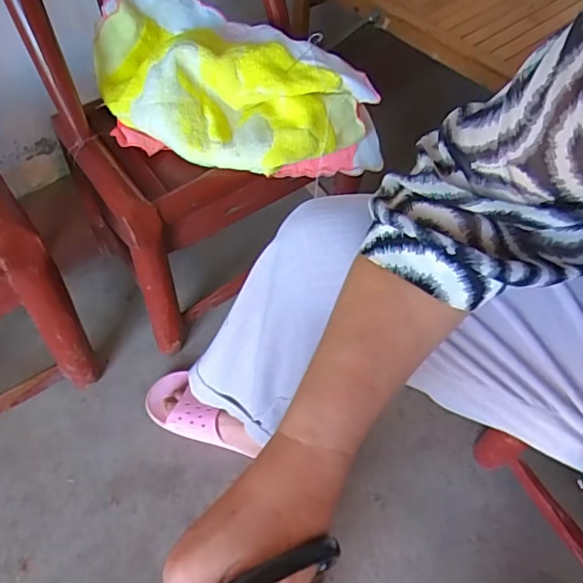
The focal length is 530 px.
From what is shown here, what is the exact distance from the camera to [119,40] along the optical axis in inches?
26.02

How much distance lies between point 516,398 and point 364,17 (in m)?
0.776

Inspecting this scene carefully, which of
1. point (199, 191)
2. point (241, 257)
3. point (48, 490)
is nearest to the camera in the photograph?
point (199, 191)

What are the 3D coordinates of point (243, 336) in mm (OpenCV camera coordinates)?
(-47, 44, 519)

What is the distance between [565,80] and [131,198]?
0.474 meters

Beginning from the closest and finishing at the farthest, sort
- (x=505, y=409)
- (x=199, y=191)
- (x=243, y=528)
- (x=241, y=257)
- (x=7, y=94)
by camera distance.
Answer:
1. (x=243, y=528)
2. (x=505, y=409)
3. (x=199, y=191)
4. (x=7, y=94)
5. (x=241, y=257)

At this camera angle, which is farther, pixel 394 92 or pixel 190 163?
pixel 394 92

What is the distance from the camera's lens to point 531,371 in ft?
1.290

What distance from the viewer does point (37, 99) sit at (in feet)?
2.688

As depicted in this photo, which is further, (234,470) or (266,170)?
(234,470)

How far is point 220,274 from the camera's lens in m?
0.980

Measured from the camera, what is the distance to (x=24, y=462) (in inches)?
28.75

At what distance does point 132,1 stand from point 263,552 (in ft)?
2.174

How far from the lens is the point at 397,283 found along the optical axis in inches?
11.87

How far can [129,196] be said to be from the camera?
606 mm

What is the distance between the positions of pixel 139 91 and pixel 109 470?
0.510 metres

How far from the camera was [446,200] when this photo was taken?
0.309 m

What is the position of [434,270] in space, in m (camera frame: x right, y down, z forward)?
(0.080, -0.012, 0.301)

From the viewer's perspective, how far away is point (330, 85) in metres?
0.634

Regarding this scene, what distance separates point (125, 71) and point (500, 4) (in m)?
0.636

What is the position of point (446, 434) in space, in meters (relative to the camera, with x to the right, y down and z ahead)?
(0.220, 0.202, 0.781)

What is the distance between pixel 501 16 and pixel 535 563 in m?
0.806

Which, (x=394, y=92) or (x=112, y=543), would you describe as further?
(x=394, y=92)
